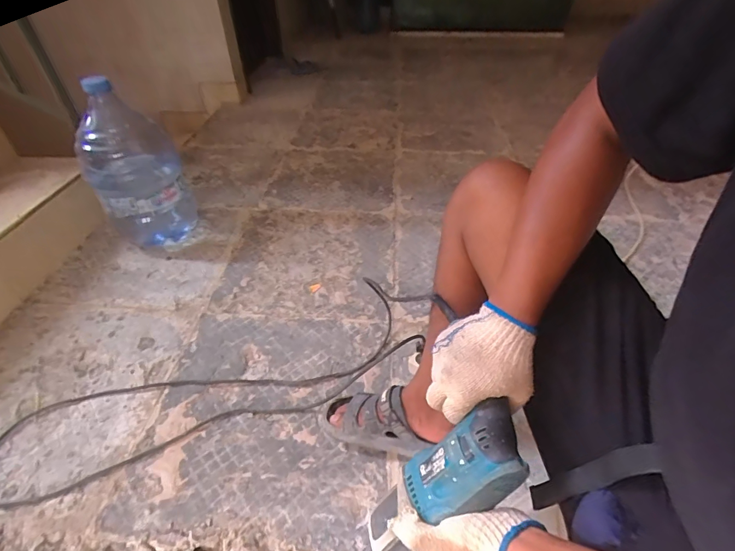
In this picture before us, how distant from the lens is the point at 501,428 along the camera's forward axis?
398mm

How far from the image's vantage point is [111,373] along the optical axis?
0.87 meters

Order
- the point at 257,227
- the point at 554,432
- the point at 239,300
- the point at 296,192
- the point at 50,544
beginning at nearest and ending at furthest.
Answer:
1. the point at 554,432
2. the point at 50,544
3. the point at 239,300
4. the point at 257,227
5. the point at 296,192

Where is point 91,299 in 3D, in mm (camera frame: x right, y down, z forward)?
(-754, 67, 1040)

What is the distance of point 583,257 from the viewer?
42.0cm

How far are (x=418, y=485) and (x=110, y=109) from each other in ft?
3.71

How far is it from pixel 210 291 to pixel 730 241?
1.06 meters

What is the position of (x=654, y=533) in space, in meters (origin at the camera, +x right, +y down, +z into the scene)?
(0.237, 0.213, 0.314)

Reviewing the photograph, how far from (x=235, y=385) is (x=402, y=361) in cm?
37.8

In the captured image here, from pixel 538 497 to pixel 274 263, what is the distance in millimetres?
901

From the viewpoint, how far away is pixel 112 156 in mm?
986

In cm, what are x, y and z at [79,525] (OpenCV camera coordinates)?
(-49.2, 42.7, 64.9)

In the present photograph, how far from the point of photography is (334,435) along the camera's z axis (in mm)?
726

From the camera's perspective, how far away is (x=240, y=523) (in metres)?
0.65

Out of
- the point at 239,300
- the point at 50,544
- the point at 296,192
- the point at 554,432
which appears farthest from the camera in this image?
the point at 296,192

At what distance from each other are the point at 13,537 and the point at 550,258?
3.153ft

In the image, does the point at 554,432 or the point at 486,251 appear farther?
the point at 486,251

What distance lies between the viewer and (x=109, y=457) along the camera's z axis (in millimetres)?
729

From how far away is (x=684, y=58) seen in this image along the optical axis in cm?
27.3

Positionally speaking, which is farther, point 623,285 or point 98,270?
point 98,270

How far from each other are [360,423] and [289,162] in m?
1.24

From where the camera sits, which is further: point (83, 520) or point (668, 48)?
point (83, 520)

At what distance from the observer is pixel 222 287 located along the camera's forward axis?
42.41 inches
